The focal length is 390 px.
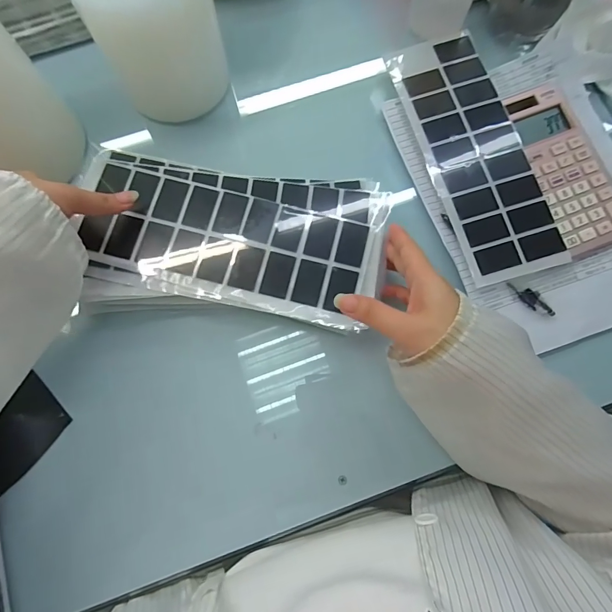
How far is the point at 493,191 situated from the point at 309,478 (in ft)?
1.17

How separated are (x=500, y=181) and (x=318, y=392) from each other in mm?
282

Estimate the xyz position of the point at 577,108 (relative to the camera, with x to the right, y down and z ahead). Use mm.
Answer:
(286, -208, 415)

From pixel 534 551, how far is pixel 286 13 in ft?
1.95

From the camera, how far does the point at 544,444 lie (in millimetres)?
265

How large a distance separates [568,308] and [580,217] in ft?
0.30

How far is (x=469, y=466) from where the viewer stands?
32.8cm

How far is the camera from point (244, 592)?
0.860ft

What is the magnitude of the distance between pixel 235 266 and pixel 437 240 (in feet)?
0.66

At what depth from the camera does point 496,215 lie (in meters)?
0.38

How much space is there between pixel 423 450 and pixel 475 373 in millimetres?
158

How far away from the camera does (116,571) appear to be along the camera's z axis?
1.245ft

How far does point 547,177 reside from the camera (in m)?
0.39

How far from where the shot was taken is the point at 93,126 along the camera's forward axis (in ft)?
1.64

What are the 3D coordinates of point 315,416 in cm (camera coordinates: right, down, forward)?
(1.0, 11.9, 42.7)

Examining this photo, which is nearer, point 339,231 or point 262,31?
point 339,231

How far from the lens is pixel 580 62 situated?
41.7 centimetres

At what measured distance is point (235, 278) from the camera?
349mm

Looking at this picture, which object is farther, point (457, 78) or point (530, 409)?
point (457, 78)

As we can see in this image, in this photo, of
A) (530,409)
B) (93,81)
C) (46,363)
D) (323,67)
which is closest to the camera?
(530,409)

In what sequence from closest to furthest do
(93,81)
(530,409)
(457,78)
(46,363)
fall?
(530,409)
(46,363)
(457,78)
(93,81)

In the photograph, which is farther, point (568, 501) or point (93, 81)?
point (93, 81)

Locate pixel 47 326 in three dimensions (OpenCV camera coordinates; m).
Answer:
(-0.198, 0.016, 0.302)
